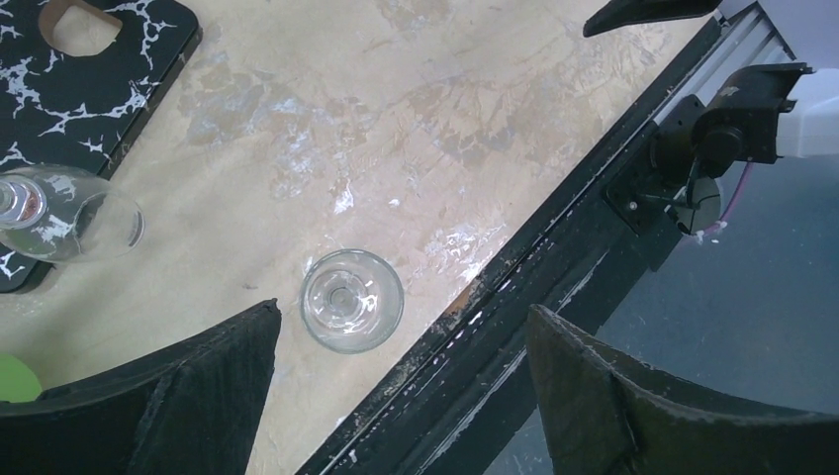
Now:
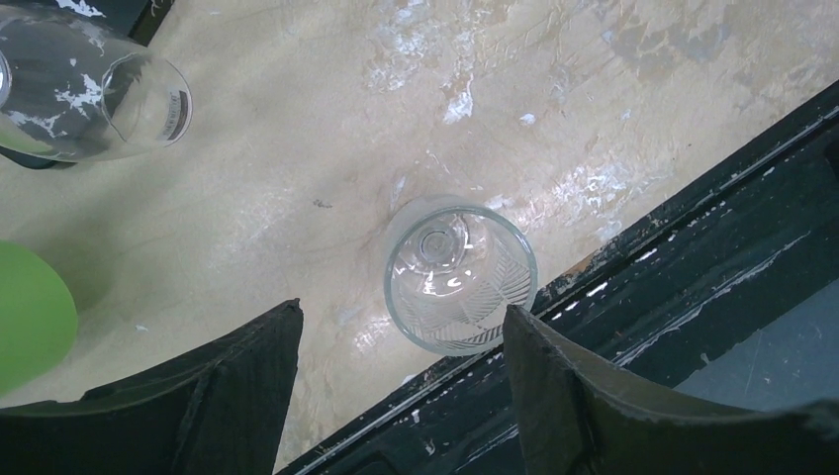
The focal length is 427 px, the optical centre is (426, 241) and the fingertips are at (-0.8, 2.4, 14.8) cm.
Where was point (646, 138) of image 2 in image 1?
[480, 203]
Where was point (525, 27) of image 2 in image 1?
[380, 144]
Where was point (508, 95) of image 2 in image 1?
[377, 189]
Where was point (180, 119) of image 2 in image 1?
[138, 229]
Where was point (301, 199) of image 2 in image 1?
[232, 285]
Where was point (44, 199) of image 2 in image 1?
[6, 319]
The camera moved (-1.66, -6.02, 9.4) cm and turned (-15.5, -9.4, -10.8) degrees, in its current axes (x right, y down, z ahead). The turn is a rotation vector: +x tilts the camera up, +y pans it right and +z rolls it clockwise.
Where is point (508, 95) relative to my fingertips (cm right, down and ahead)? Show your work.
In image 1: (377, 189)
Lens distortion: small
Without the rotation = (377, 189) rotated by (15.5, 9.4, 10.8) degrees = (469, 63)
Parallax in x = 469 - 508 = -39 px
Pixels from centre = 469 - 426 = 43 px
Depth = (focal length * move right - pixels from centre * move ahead) / parallax = (427 * (-1.66) - 43 * 9.4) / (-39) = (-708.82 - 404.2) / (-39) = -1113.02 / (-39) = 28.5 cm
Right of the camera = (x - centre x) * depth / focal length = (508 - 426) * 28.5 / 427 = 5.5 cm
Down from the camera = (y - centre y) * depth / focal length = (95 - 241) * 28.5 / 427 = -9.7 cm
From the fingertips = (right, down, depth) - fingertips = (5.5, -9.7, 28.5) - (-0.8, 2.4, 14.8) = (6.3, -12.1, 13.7) cm
Between the fingers? no
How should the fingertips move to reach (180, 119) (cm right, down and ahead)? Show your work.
In image 1: (138, 229)
Lens distortion: small
Without the rotation = (138, 229) rotated by (15.5, 9.4, 10.8) degrees = (235, 70)
Parallax in x = 235 - 180 = 55 px
Pixels from centre = 235 - 426 = -191 px
Depth = (focal length * move right - pixels from centre * move ahead) / parallax = (427 * (-1.66) - (-191) * 9.4) / 55 = (-708.82 - (-1795.4)) / 55 = 1086.58 / 55 = 19.8 cm
Right of the camera = (x - centre x) * depth / focal length = (180 - 426) * 19.8 / 427 = -11.4 cm
Down from the camera = (y - centre y) * depth / focal length = (119 - 241) * 19.8 / 427 = -5.7 cm
From the fingertips = (right, down, depth) - fingertips = (-11.4, -5.7, 19.8) - (-0.8, 2.4, 14.8) = (-10.6, -8.1, 5.0) cm
Between the fingers? no
